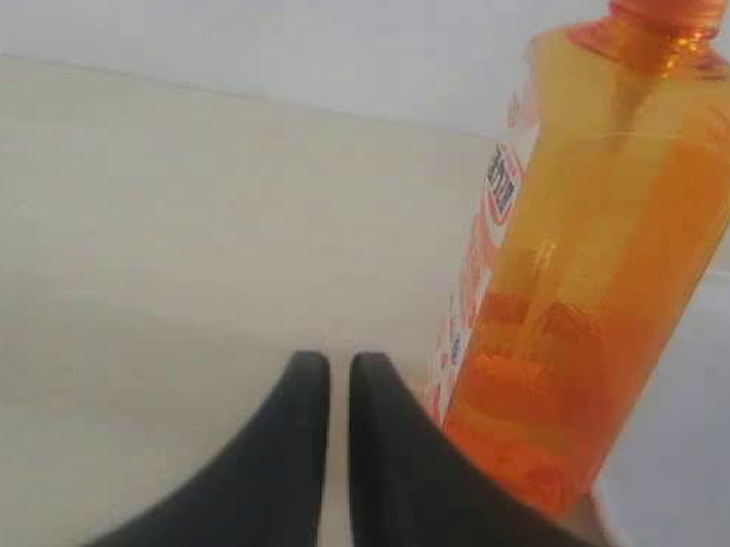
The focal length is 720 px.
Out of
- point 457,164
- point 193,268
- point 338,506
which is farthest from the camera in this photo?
point 457,164

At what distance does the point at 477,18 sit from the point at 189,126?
24.0 centimetres

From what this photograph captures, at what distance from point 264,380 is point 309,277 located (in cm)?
8.8

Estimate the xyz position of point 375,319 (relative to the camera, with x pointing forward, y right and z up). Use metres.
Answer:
(0.407, 0.006, -0.026)

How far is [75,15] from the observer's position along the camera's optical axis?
56.0 centimetres

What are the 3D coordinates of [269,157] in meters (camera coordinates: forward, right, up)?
(0.545, -0.073, 0.089)

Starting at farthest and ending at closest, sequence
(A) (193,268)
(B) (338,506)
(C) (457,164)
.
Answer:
(C) (457,164) > (A) (193,268) > (B) (338,506)

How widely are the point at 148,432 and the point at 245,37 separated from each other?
1.150 ft

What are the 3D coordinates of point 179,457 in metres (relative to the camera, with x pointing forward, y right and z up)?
(0.320, -0.082, -0.080)

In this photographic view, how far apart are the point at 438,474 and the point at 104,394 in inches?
11.46

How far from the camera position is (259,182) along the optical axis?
511 millimetres

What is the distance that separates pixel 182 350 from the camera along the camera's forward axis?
0.369 meters

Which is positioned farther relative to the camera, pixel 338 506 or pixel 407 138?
pixel 407 138

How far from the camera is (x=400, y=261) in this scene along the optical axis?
45.6 cm

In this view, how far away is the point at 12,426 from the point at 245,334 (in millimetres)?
117

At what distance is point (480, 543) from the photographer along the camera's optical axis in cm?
6.5

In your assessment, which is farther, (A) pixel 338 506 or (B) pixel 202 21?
(B) pixel 202 21

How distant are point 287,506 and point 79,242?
388mm

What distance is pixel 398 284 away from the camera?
0.437 m

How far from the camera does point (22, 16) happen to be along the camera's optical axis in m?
0.564

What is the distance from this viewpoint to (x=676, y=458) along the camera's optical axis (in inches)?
14.47

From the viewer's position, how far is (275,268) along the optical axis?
43.3cm

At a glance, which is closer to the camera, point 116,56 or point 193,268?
point 193,268
